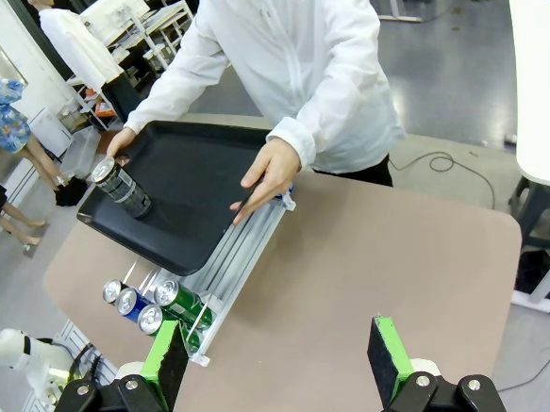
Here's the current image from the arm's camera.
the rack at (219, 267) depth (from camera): 76.7 centimetres
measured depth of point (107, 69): 181.8 centimetres
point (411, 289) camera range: 53.5 centimetres
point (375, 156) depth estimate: 84.2 centimetres
